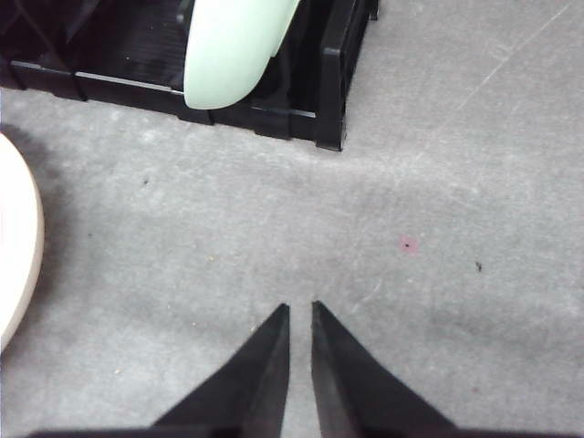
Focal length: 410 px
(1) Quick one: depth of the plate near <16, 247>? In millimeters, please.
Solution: 229 millimeters, roughly.
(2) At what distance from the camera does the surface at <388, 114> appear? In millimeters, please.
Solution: About 255 millimeters from the camera.
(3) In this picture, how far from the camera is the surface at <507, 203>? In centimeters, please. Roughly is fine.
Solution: Close to 23 centimeters.
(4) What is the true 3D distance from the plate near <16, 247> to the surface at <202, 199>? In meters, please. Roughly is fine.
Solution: ~0.10 meters
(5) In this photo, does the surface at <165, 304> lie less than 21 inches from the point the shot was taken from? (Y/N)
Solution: Y.
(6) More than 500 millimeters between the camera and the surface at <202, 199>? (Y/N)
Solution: N.
